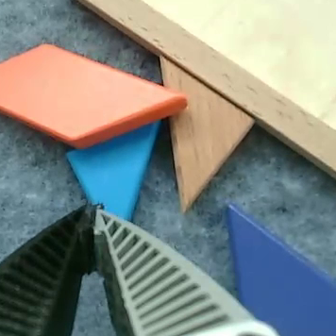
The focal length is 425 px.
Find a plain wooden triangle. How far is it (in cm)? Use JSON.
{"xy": [203, 130], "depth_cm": 12.0}
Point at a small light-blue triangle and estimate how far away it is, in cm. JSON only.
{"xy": [116, 169], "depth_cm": 12.5}
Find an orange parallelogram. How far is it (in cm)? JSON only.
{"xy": [66, 93], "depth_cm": 12.2}
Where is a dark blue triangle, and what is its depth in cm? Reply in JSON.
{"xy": [297, 291], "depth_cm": 11.4}
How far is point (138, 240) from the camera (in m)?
0.106
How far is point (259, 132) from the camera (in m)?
0.128
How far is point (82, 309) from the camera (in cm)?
13.3
